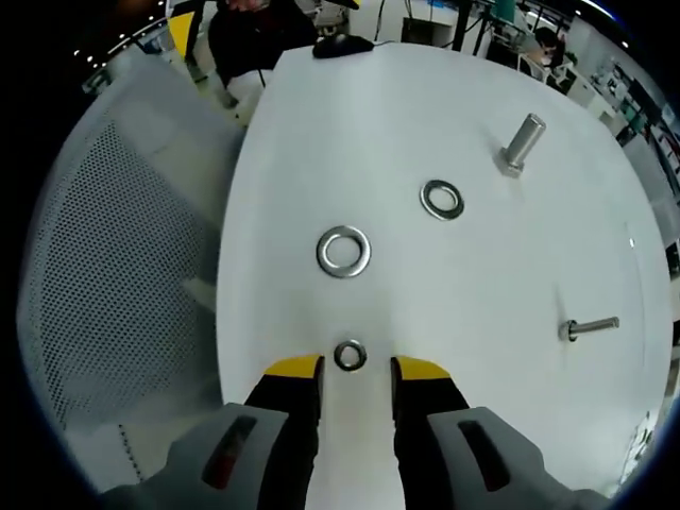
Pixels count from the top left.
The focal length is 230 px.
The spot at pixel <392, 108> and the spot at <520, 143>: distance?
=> About 13cm, straight-line.
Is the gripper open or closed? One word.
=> Open
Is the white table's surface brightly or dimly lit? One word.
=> Brightly
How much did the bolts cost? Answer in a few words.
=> Can't tell from the photo.
